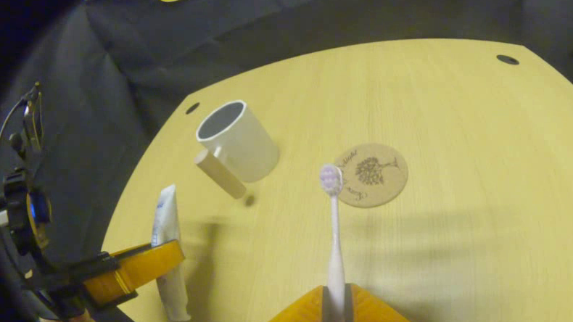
I'm checking: the point at column 340, row 117 further than 220 millimeters from the camera? Yes or no?
Yes.
What's the depth to the cup located at column 238, row 141 (millimetres)? Leave out the unit.
253
Report the depth value at the point at column 468, row 281. Answer in millimetres. Leave out the unit.
119
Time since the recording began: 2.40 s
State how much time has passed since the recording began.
2.40 s
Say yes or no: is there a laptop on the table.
No
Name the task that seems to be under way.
Putting toothpaste on a toothbrush, perhaps
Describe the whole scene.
Two grippers with orange fingers work over a light wooden table, one holding a toothbrush and the other a white tube. A white cup with a dark grey inside and a wood-coloured handle stands on the table near a round coaster with a tree design. Dark fabric hangs around the table.
